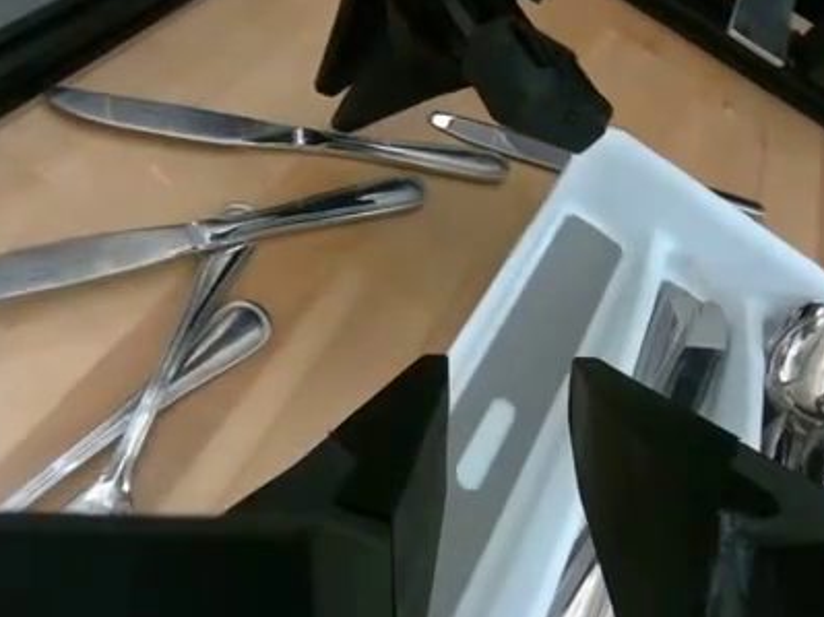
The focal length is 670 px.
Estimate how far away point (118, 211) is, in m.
0.26
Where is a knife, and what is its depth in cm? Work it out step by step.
Pixel: (186, 122)
Edge pixels: (51, 102), (506, 172)
Apparent size = √((506 − 51)² + (172 − 102)²) = 460 px
Actual size ≈ 21.4 cm
Depth = focal length × actual size / apparent size = 670 × 21.4 / 460 = 31.2 cm
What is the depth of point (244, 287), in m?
0.27
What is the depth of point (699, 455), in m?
0.07
